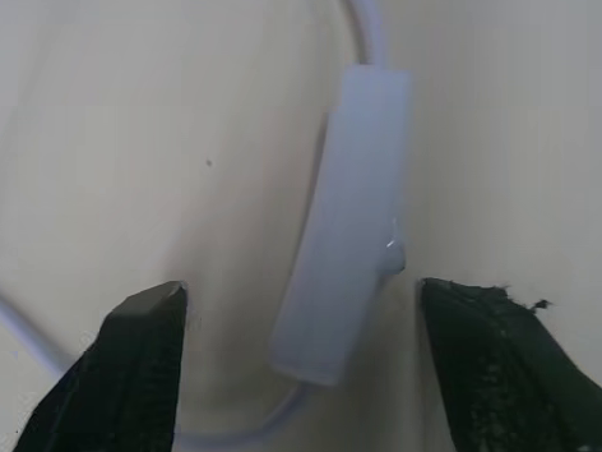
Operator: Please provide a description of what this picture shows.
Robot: The picture shows a pale, elongated inline switch on a matching cord, lying on a light surface between two dark gripper fingers.
Operator: Measure the straight-line distance from the spot at pixel 406,107 to the switch at 346,217. Use inches. A rough figure will do. Answer in a sentence.
Robot: It's about 1 inch.
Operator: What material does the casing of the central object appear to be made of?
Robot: Plastic
Operator: So how far away from us is the switch at 346,217 in this picture in inches? A rough figure will do. Tell me briefly.
Robot: Approximately 4 inches.
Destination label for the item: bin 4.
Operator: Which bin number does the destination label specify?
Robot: Bin 4
